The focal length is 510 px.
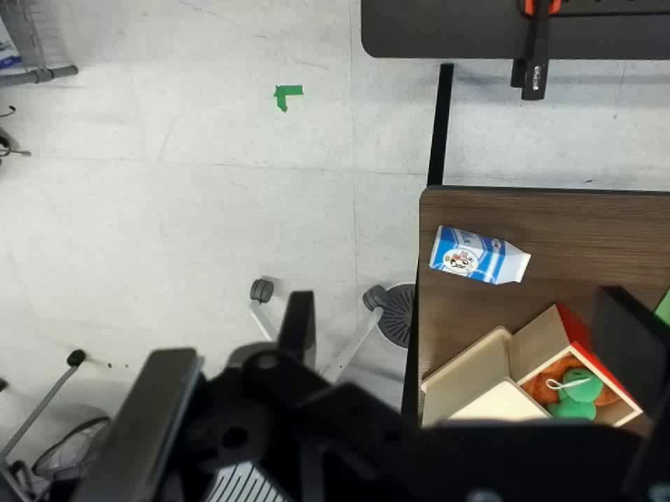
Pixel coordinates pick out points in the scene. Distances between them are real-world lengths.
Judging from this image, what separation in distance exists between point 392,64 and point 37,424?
2.248m

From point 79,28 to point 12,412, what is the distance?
1811mm

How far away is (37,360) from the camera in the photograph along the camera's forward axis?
2214 mm

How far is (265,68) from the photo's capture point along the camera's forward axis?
53.84 inches

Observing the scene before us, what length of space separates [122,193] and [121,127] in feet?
0.715

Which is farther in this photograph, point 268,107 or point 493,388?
point 268,107

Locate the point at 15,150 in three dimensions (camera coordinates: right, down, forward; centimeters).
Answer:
(-102.9, -32.4, 174.0)

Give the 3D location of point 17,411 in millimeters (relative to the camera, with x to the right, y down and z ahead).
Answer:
(-1424, 722, 2412)

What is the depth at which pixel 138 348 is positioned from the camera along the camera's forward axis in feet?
6.603

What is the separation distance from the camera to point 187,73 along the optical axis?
4.729 feet

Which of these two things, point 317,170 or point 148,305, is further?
point 148,305

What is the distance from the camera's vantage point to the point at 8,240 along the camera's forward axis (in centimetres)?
193.8

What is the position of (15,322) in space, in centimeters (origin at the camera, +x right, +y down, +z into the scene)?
(-127.1, 28.6, 214.2)

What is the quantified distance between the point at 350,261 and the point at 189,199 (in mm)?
536

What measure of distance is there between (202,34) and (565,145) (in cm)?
97.8

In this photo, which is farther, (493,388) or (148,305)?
(148,305)

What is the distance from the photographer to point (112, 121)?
1583 mm

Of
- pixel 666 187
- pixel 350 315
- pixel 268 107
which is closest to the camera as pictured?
pixel 666 187

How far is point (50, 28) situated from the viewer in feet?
4.935

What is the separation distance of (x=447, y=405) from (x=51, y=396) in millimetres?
1942

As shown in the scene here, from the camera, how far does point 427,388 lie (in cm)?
71.1

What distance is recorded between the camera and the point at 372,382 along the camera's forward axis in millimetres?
1759

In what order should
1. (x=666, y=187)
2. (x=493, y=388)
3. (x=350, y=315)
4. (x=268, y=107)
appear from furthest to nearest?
1. (x=350, y=315)
2. (x=268, y=107)
3. (x=666, y=187)
4. (x=493, y=388)
